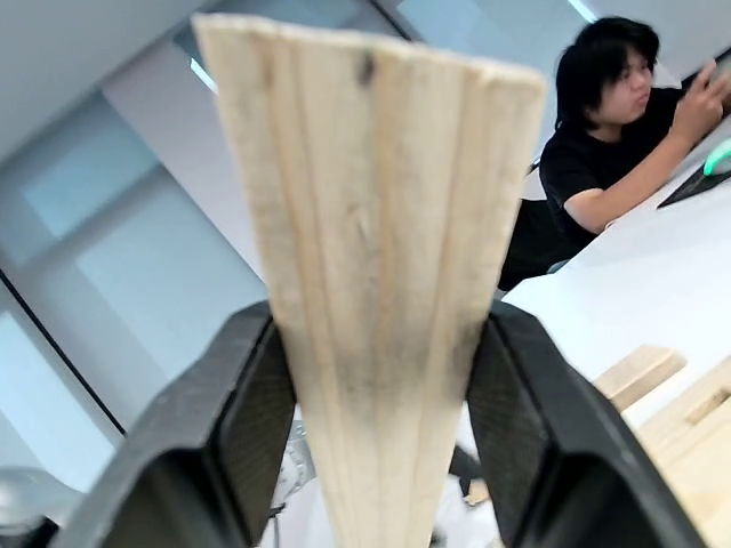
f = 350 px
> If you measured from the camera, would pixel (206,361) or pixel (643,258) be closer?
Measured from the camera, the closer of pixel (206,361) and pixel (643,258) is pixel (206,361).
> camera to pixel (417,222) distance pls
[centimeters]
The depth of pixel (417,222) is 6.1 centimetres.
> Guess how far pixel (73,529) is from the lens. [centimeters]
As far as I can tell, pixel (73,529) is 4.2 centimetres from the camera.
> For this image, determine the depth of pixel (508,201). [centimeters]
From the lens, pixel (508,201) is about 6.1 centimetres away.
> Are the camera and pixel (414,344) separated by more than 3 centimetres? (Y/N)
Y
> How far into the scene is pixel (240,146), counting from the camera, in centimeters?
Pixel (240,146) appears at a camera distance of 5.8 centimetres.
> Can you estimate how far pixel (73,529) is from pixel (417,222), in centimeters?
Pixel (73,529) lies at a distance from pixel (417,222) of about 6.4 centimetres.
